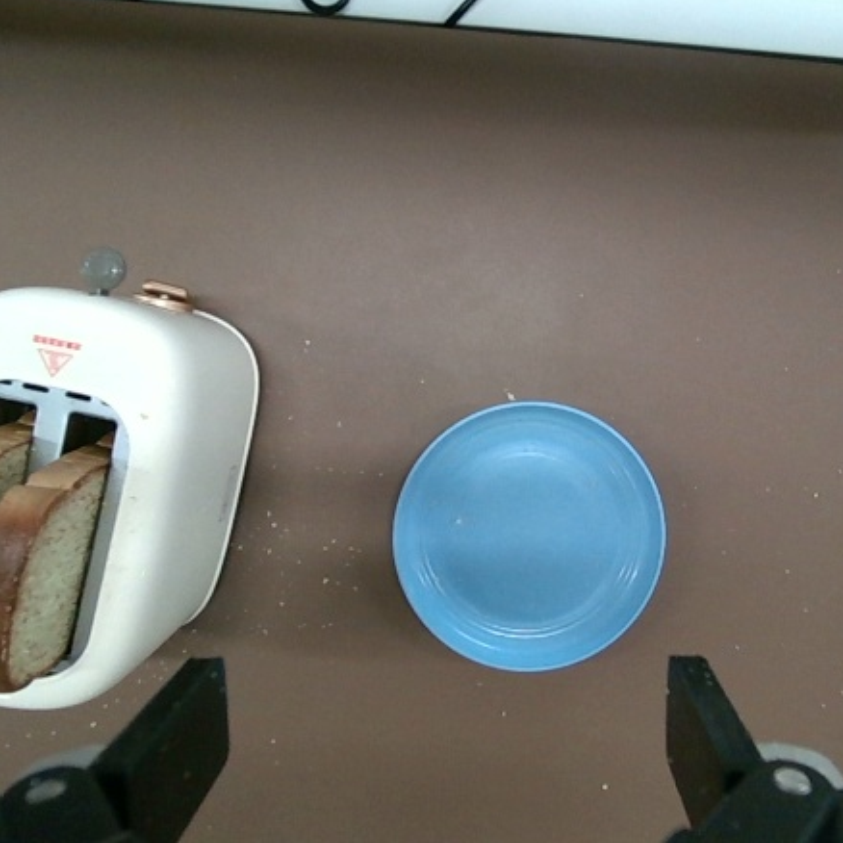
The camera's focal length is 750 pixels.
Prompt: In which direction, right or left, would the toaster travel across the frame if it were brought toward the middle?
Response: right

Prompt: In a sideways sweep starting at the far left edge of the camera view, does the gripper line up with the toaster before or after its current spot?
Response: before

